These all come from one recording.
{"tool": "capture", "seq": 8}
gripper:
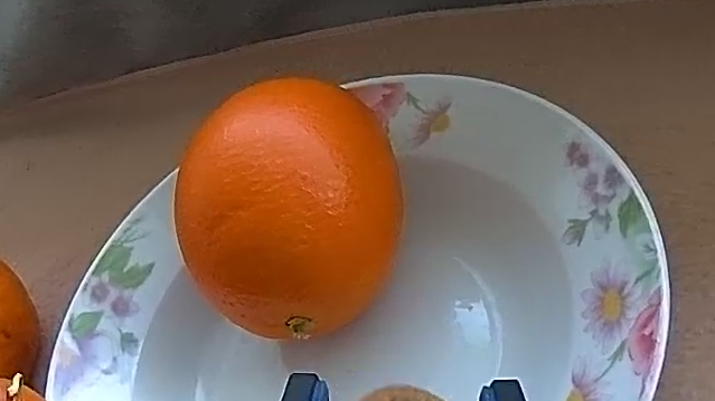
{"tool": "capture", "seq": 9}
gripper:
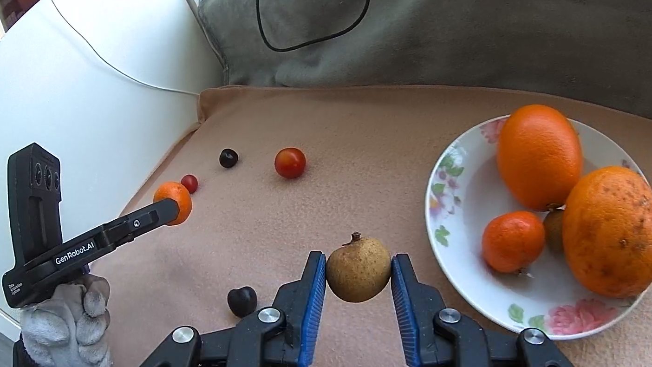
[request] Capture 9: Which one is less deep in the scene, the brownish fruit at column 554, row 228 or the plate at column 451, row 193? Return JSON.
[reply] {"result": "brownish fruit"}
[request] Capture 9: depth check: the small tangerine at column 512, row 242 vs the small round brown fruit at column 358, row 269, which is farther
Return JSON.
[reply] {"result": "small tangerine"}
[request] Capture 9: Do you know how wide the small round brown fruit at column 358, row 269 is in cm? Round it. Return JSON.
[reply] {"result_cm": 3}
